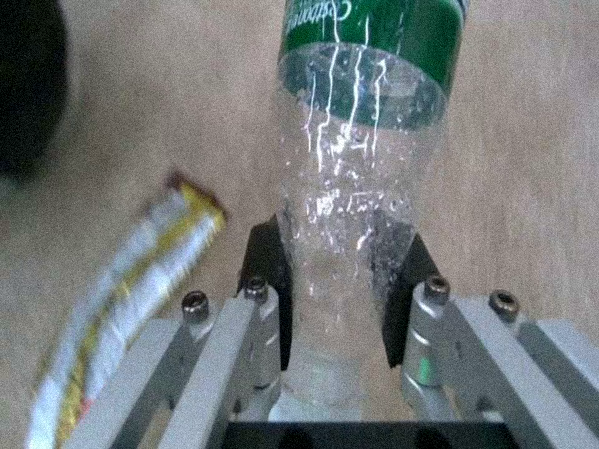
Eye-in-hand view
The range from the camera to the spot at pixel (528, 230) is 26.2 cm.
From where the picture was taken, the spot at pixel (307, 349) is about 10.0 cm away.
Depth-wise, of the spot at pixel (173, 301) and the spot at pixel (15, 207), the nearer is the spot at pixel (173, 301).
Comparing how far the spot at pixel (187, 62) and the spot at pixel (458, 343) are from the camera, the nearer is the spot at pixel (458, 343).
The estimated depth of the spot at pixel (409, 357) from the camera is 9.4 cm.
